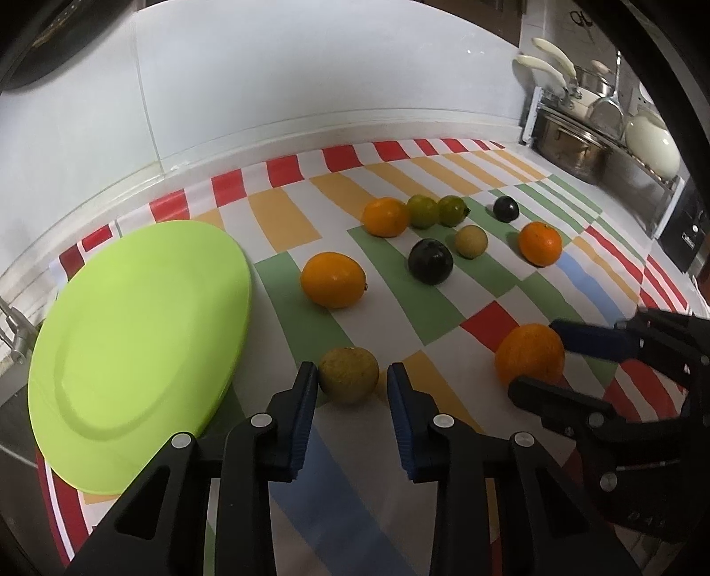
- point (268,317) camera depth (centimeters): 16.1
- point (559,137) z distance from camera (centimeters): 38.3
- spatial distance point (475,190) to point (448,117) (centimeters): 20.2
